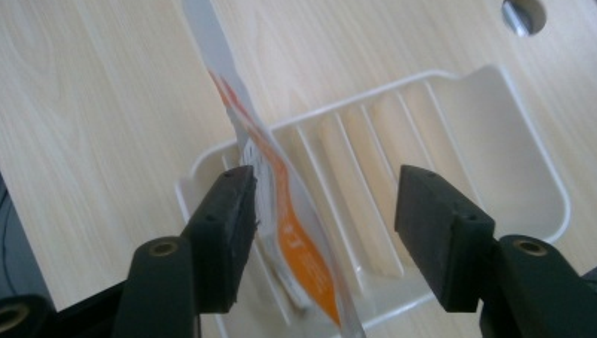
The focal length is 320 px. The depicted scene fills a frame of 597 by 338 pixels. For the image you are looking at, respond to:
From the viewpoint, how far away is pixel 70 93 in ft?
0.937

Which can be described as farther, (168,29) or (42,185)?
(168,29)

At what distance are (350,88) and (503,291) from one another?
0.270 m

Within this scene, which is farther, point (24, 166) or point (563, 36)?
point (563, 36)

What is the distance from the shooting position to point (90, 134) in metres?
0.282

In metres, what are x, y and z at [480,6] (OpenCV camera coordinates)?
(0.192, -0.172, 0.340)

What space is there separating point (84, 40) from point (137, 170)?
0.132m

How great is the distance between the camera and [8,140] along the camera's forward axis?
0.275 meters

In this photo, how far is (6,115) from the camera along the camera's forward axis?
0.911 ft

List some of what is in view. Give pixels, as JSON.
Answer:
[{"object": "orange-and-white packet", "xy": [280, 213]}]

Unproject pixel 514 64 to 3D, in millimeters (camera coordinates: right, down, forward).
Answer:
(224, -108, 334)

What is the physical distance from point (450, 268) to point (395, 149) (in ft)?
0.643

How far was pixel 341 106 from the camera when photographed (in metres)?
0.307

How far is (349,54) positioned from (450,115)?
11.4cm

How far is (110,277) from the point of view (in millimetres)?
268

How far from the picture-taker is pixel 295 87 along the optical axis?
1.006ft

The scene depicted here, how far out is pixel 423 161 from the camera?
24.9 centimetres

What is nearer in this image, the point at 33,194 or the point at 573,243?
the point at 33,194
